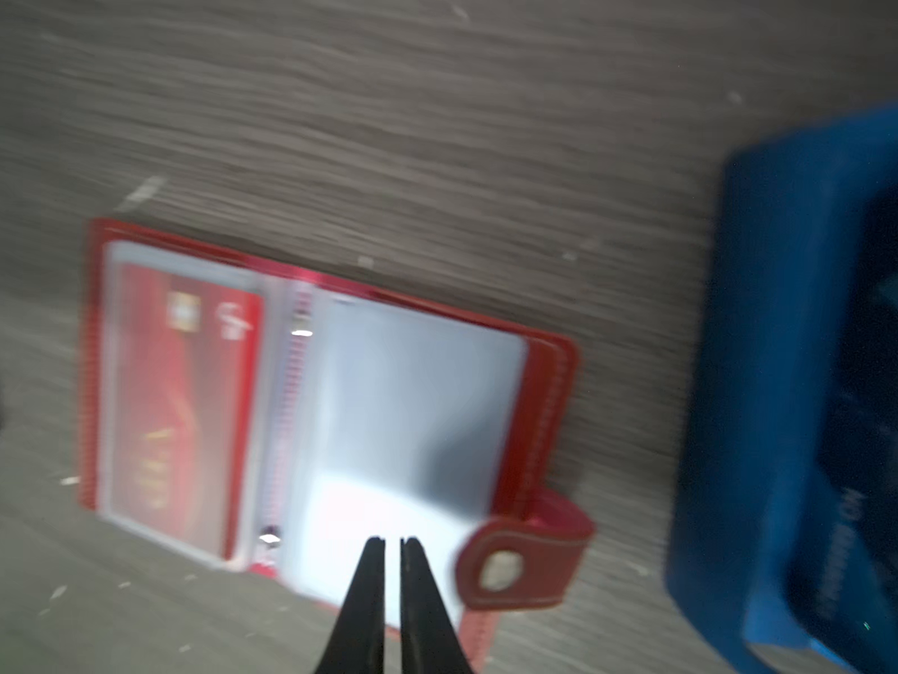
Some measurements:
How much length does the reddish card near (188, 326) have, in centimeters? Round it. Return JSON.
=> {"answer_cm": 8}
